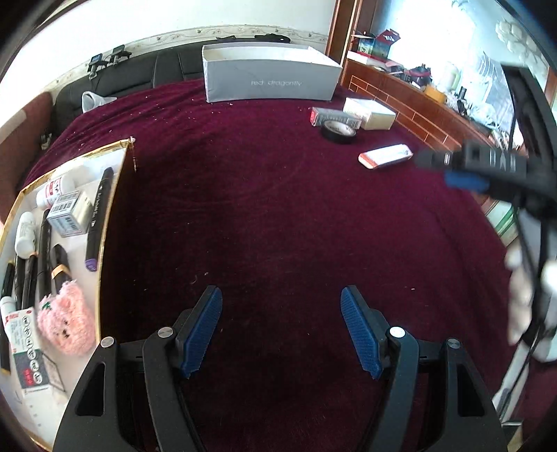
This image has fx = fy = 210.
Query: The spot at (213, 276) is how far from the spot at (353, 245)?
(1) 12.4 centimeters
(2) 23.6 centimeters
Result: 1
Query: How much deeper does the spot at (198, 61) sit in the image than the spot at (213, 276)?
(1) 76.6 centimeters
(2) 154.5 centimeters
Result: 1
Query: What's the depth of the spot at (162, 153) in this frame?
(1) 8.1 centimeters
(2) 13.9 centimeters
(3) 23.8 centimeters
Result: 3
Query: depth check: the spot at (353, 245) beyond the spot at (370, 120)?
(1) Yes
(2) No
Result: 2
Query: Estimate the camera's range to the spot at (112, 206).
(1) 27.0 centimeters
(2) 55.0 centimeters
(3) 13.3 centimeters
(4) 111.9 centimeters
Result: 3
